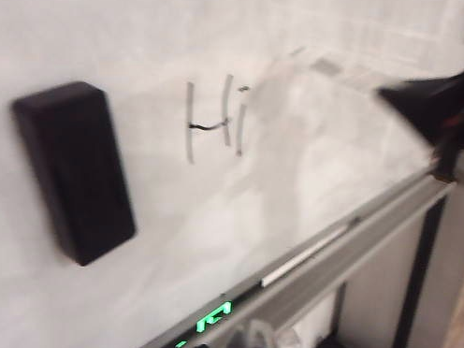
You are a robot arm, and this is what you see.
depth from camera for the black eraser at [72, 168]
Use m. 0.276 m
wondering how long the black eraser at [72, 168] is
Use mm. 125 mm
